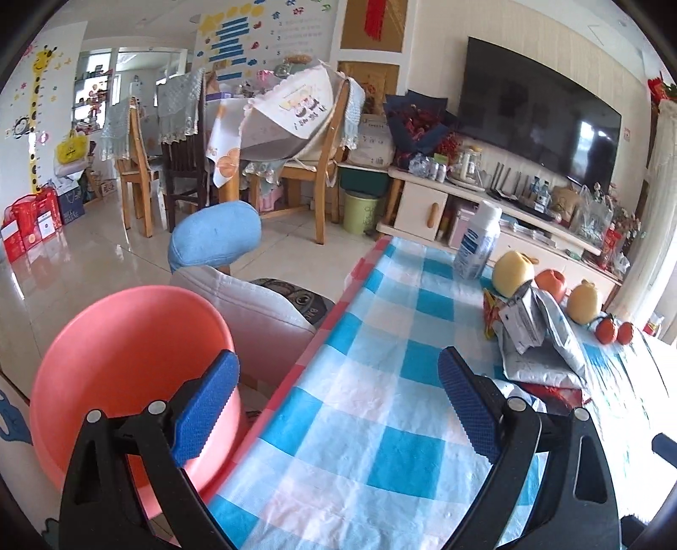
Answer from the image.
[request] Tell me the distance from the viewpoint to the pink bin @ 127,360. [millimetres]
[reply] 214 millimetres.
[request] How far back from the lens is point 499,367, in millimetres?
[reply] 254 millimetres.
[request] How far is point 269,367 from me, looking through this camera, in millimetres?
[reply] 292 millimetres.
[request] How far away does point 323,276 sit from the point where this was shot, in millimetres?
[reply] 1205 millimetres.
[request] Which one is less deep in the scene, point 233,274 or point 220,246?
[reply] Point 220,246.
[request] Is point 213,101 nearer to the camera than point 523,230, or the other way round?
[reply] Point 213,101.
